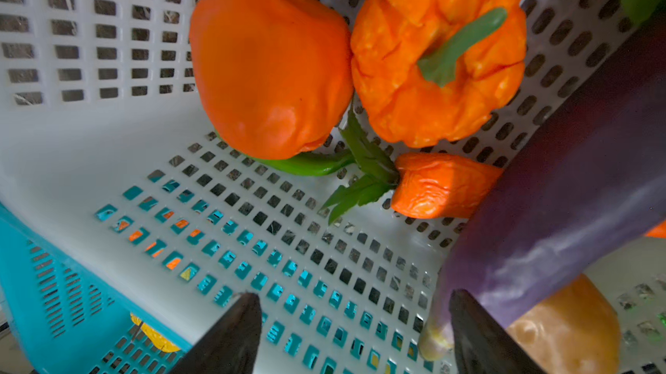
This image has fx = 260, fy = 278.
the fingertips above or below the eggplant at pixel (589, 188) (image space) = below
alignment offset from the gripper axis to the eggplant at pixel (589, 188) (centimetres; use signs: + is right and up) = 8, 4
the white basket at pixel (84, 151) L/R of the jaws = left
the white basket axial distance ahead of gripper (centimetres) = 6
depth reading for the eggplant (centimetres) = 9
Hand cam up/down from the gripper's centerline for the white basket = up
